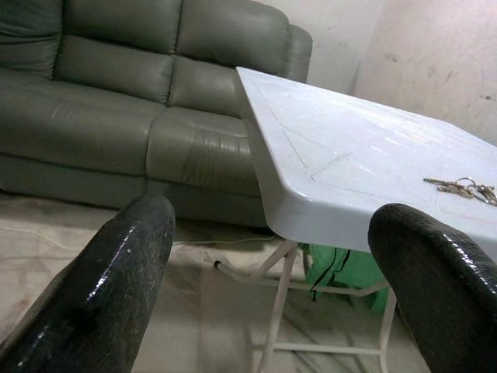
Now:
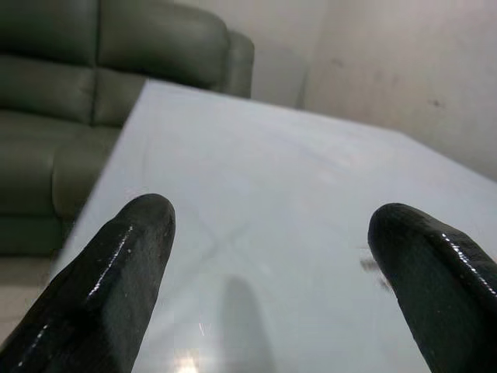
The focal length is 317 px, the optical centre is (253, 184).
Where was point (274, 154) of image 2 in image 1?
[354, 124]
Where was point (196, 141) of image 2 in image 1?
[298, 111]
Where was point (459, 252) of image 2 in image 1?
on the gripper
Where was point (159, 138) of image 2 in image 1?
[274, 106]
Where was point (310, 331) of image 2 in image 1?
[410, 201]
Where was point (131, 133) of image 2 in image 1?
[255, 101]
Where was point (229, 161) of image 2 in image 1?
[327, 124]
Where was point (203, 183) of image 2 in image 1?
[319, 133]
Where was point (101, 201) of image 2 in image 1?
[270, 133]
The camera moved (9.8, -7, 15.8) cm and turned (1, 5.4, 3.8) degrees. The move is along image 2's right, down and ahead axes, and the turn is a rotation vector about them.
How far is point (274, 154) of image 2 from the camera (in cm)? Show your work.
Match in image 1: (354, 124)
Lens distortion: small
With the camera's turn undone = (354, 124) rotated by (-1, -5.4, -3.8) degrees = (318, 126)
Shift in x = 318 − 274 = 44 px
Pixels from centre = 318 − 253 = 65 px
Depth = (focal length × move right − pixels from centre × move ahead) ÷ shift = (317 × 9.8 − 65 × 15.8) ÷ 44 = (3106.6 − 1027) ÷ 44 = 2079.6 ÷ 44 = 47.3 cm
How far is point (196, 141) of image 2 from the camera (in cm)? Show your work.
Match in image 1: (298, 111)
Lens distortion: small
With the camera's turn undone = (298, 111) rotated by (-1, -5.4, -3.8) degrees = (263, 116)
Shift in x = 263 − 196 = 67 px
Pixels from centre = 263 − 253 = 10 px
Depth = (focal length × move right − pixels from centre × move ahead) ÷ shift = (317 × 9.8 − 10 × 15.8) ÷ 67 = (3106.6 − 158) ÷ 67 = 2948.6 ÷ 67 = 44.0 cm
